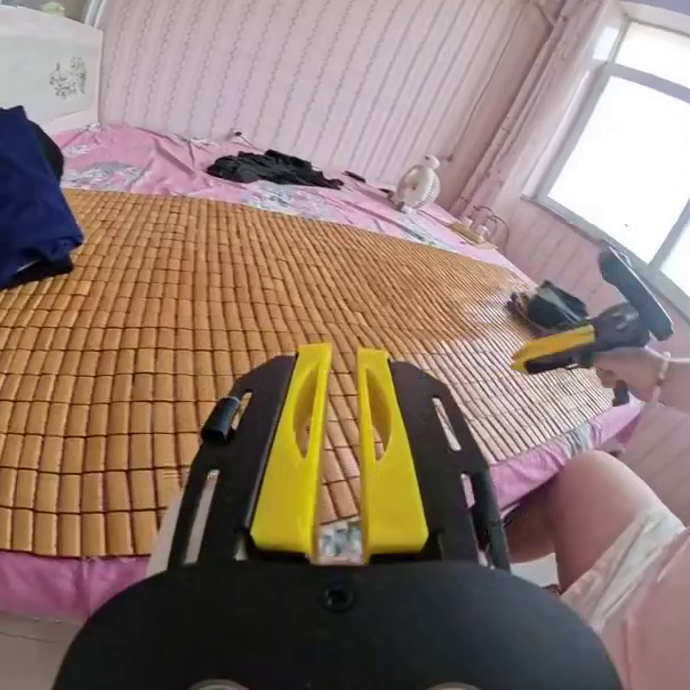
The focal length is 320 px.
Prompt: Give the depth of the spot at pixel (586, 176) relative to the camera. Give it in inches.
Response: approximately 71.6 in

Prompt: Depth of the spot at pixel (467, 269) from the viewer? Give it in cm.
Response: approximately 121.9 cm

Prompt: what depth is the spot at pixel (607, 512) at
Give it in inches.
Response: approximately 14.4 in

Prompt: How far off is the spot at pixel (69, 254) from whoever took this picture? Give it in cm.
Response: approximately 42.2 cm

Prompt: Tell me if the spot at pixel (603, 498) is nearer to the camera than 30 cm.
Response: no

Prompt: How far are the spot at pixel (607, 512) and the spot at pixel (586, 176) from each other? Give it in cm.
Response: approximately 254.7 cm

